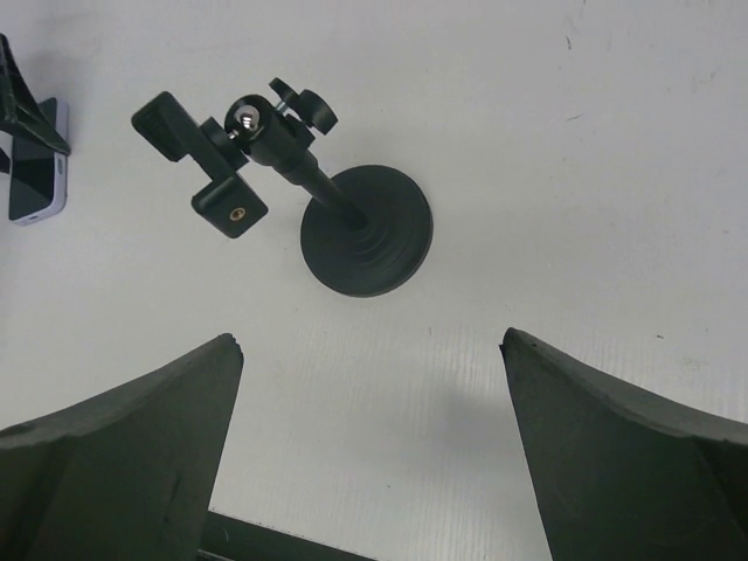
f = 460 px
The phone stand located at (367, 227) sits 0.22 metres from the gripper's fingertips.
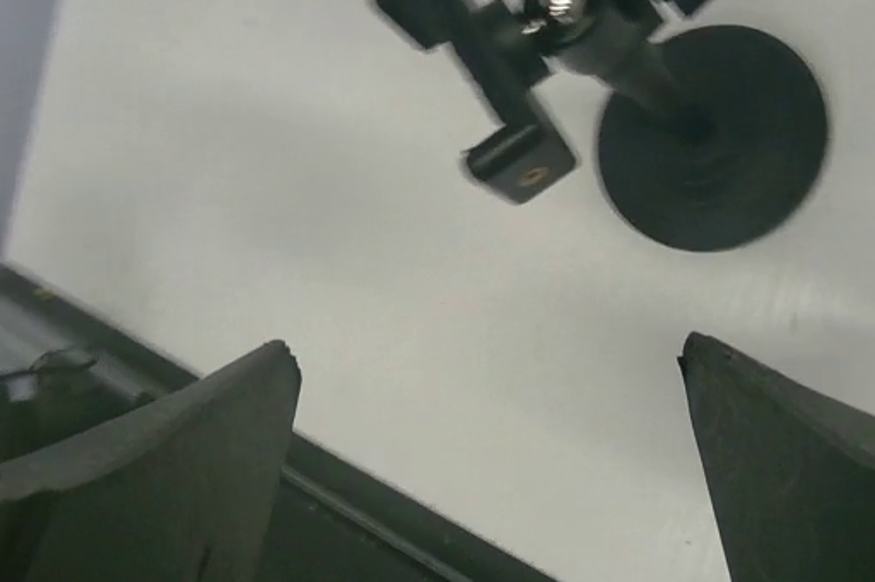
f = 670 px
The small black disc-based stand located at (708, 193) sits 0.21 metres from the gripper's fingertips.
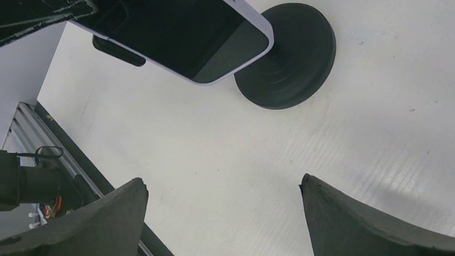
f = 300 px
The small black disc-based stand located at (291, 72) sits 0.19 metres from the gripper's fingertips.
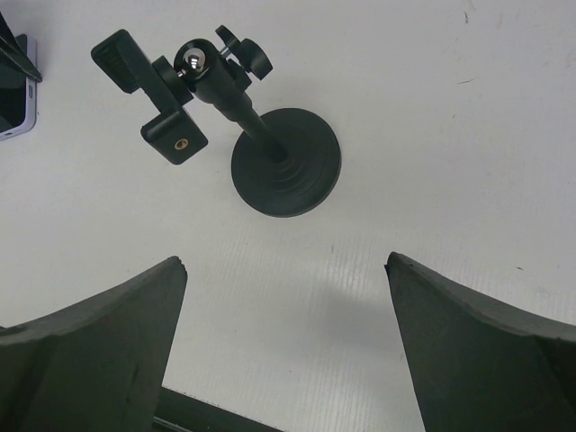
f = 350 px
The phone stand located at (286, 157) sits 0.20 metres from the gripper's fingertips.
